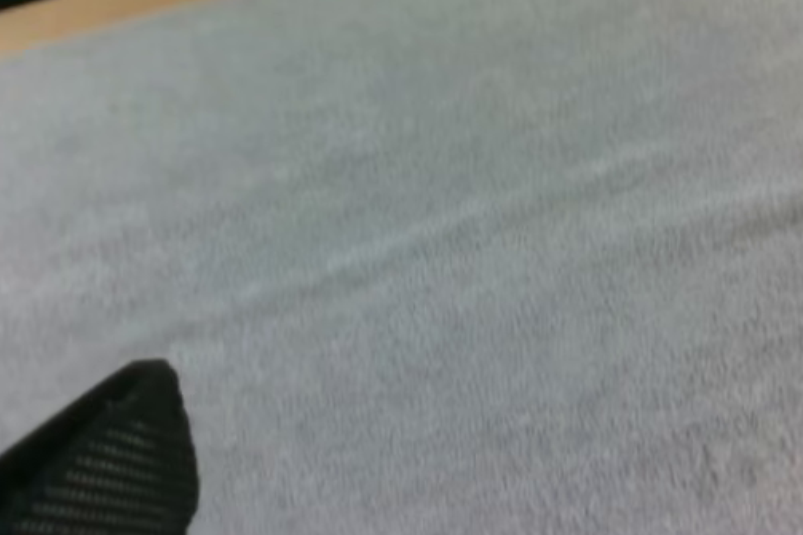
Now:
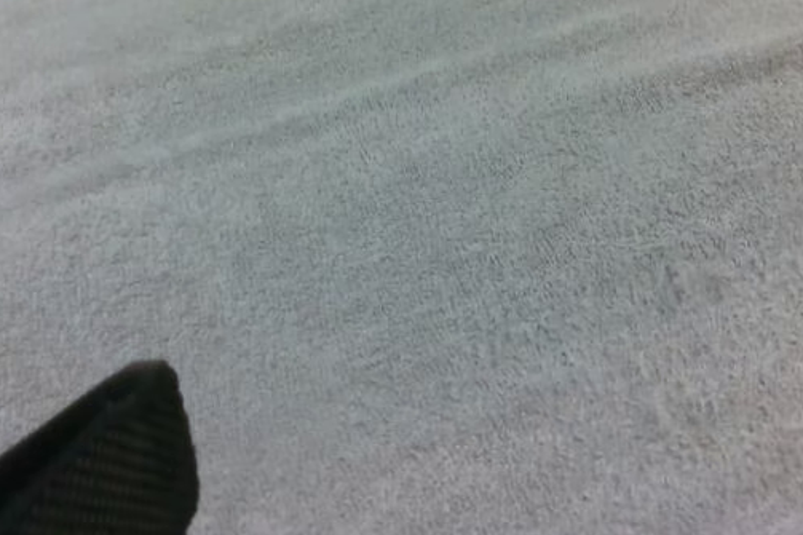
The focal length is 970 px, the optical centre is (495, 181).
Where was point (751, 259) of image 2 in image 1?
[781, 438]
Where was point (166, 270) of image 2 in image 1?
[236, 442]
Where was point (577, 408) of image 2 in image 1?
out of view
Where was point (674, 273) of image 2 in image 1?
[710, 453]
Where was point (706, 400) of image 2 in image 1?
out of view
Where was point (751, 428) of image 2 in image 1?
out of view
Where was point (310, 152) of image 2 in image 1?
[362, 307]
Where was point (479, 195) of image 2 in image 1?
[525, 360]
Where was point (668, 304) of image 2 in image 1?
[706, 488]
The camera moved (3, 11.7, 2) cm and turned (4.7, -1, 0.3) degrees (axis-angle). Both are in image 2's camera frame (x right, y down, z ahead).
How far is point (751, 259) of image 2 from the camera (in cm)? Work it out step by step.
Match in image 1: (781, 438)
Lens distortion: small
Without the rotation = (781, 438) rotated by (-4.7, 1, -0.3) degrees = (809, 525)
Shift in y = 525 - 259 = 266 px
Pixels from centre = 525 - 181 = 344 px
Depth = (focal length * move down - pixels from centre * move ahead) / shift = (970 * 11.7 - 344 * 2) / 266 = (11349 - 688) / 266 = 10661 / 266 = 40.1 cm
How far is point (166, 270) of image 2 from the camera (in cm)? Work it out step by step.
Match in image 1: (236, 442)
Lens distortion: small
Without the rotation = (236, 442) rotated by (-4.7, 1, -0.3) degrees = (249, 529)
Shift in y = 529 - 270 = 259 px
Pixels from centre = 529 - 181 = 348 px
Depth = (focal length * move down - pixels from centre * move ahead) / shift = (970 * 11.7 - 348 * 2) / 259 = (11349 - 696) / 259 = 10653 / 259 = 41.1 cm
